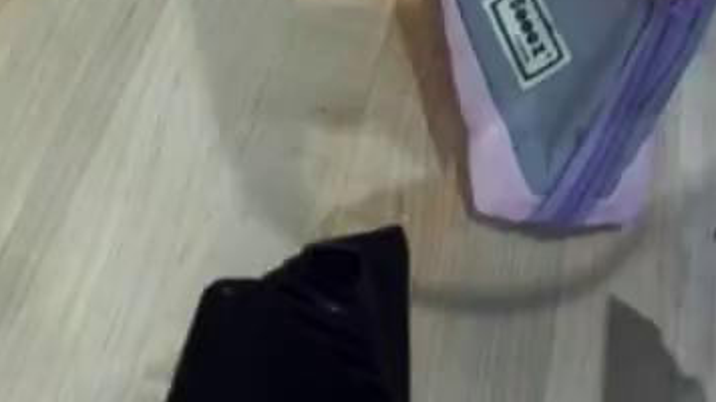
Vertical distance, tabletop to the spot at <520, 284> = 0 cm
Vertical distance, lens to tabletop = 26 cm
